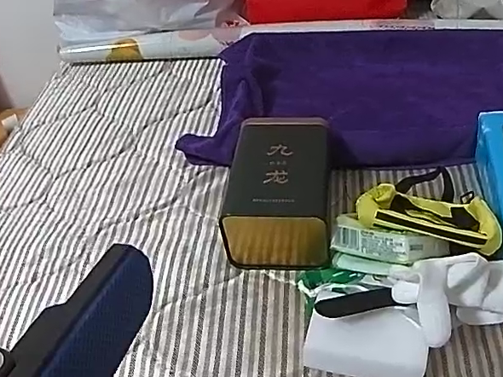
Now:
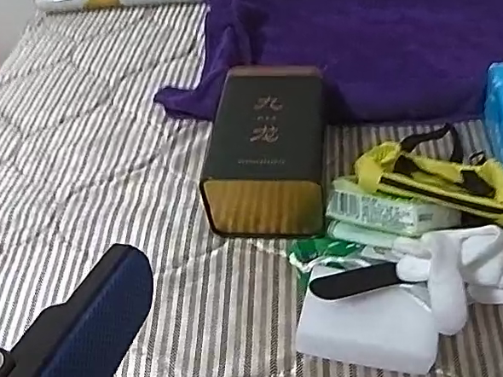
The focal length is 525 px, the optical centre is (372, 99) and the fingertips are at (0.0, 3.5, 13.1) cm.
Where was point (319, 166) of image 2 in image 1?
[325, 205]
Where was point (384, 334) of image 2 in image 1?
[380, 350]
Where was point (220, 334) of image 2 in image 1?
[236, 352]
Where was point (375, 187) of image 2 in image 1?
[372, 221]
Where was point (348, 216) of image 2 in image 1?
[349, 248]
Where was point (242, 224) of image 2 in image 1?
[256, 256]
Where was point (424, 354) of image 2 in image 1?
[416, 367]
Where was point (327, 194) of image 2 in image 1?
[332, 229]
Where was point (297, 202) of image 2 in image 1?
[305, 237]
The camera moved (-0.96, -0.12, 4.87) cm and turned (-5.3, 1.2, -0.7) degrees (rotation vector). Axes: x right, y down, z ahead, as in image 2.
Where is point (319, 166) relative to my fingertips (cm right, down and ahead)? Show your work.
Match in image 1: (325, 205)
Lens distortion: too large to triangulate
Estimated depth ≈ 33.3 cm
Right of the camera = (x − centre x) × depth / focal length = (319 − 372) × 33.3 / 525 = -3.4 cm
Down from the camera = (y − centre y) × depth / focal length = (166 − 99) × 33.3 / 525 = 4.2 cm
Offset = (right, down, depth) − fingertips = (-3.4, 4.2, 33.3) − (0.0, 3.5, 13.1) = (-3.4, 0.7, 20.2) cm
Between the fingers? no
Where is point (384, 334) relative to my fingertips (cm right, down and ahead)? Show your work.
Match in image 1: (380, 350)
Lens distortion: too large to triangulate
Estimated depth ≈ 27.6 cm
Right of the camera ≈ 0.6 cm
Down from the camera ≈ 13.3 cm
Offset = (right, down, depth) − fingertips = (0.6, 13.3, 27.6) − (0.0, 3.5, 13.1) = (0.6, 9.8, 14.5) cm
Between the fingers? no
